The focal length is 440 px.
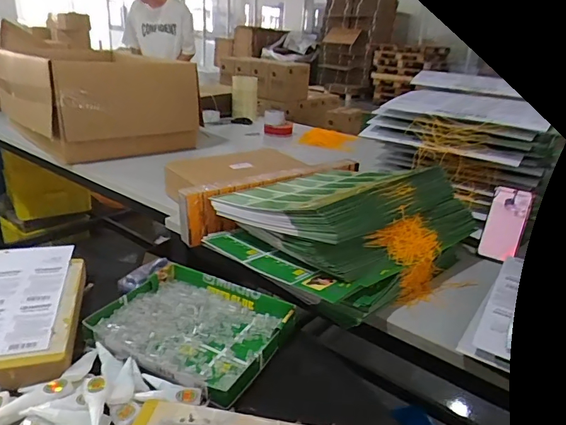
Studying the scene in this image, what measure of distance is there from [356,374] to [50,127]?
1167 millimetres

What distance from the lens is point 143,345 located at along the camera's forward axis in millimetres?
634

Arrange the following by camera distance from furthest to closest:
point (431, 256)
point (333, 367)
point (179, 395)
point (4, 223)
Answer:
point (4, 223) > point (431, 256) > point (333, 367) > point (179, 395)

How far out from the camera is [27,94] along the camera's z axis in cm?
142.0

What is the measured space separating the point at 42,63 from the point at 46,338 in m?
1.027

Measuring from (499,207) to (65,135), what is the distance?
1217 millimetres

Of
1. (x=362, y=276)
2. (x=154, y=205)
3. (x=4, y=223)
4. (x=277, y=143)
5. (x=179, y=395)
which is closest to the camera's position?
(x=179, y=395)

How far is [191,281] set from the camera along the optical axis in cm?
79.4

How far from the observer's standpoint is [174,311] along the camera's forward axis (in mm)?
712

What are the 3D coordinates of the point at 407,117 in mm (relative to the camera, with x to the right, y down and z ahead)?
(299, -228, 1059)

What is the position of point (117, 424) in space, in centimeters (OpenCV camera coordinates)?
(-18.9, 24.2, 50.3)

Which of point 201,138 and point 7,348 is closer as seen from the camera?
point 7,348

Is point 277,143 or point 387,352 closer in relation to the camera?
point 387,352

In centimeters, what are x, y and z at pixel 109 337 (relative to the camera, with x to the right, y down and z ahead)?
(-24.8, 17.9, 63.2)

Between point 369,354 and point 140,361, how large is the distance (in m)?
0.337

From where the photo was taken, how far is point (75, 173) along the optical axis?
53.86 inches

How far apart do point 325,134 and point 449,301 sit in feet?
3.983

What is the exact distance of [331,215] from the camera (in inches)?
26.49

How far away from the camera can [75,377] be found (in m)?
0.546

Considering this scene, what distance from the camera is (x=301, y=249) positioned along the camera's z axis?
71.5cm

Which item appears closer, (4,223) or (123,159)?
(123,159)

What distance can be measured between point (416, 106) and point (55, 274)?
0.876 meters

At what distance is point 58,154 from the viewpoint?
55.84 inches
